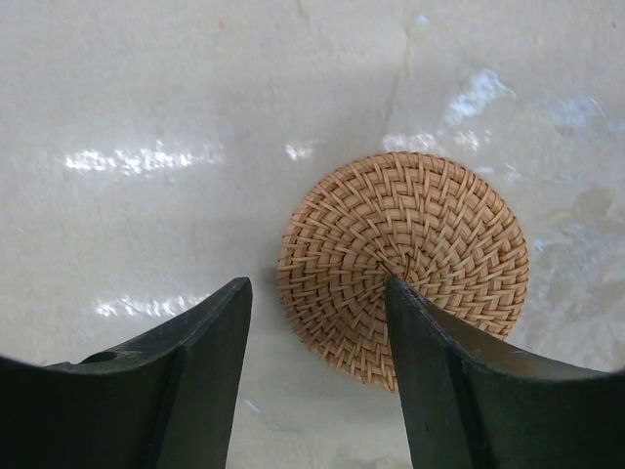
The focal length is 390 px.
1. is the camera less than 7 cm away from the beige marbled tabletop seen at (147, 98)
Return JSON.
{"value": false}
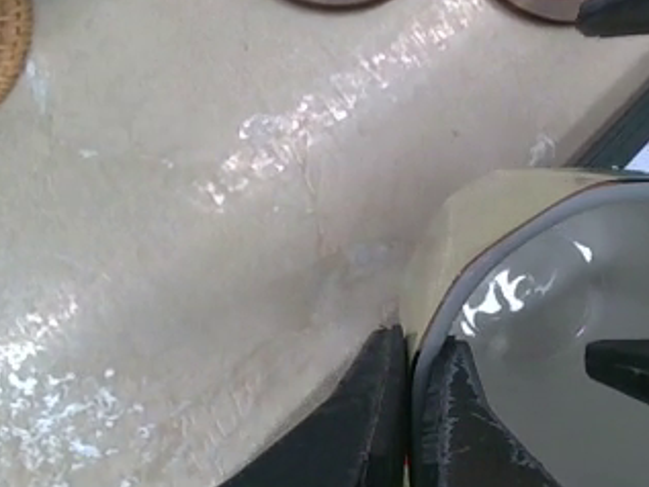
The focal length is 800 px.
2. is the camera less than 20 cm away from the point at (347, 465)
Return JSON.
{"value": true}
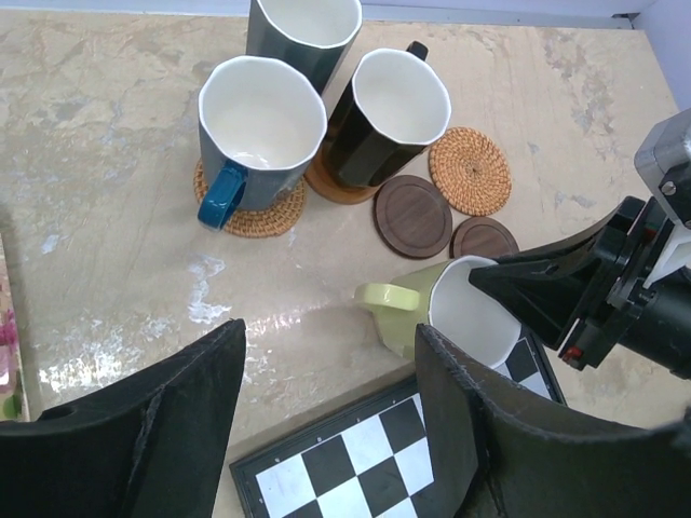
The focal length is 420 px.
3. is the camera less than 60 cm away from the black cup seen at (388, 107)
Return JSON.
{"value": true}
